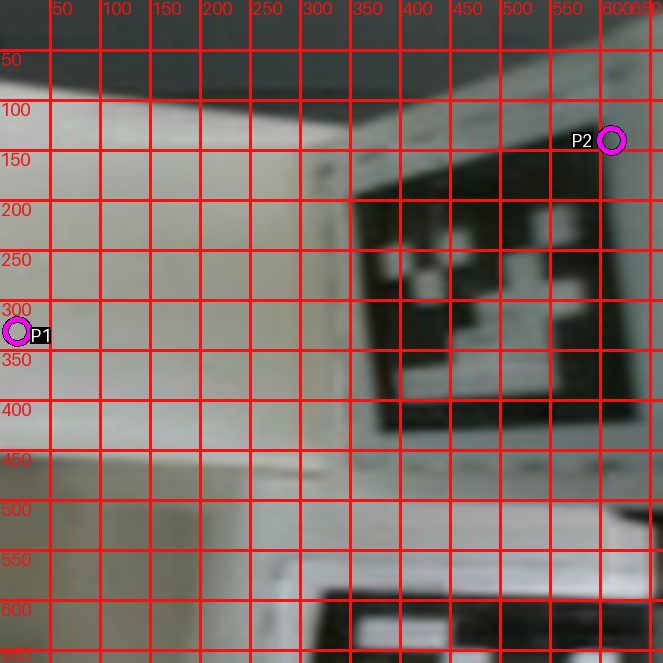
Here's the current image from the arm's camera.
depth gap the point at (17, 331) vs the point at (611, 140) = 2.2 cm.
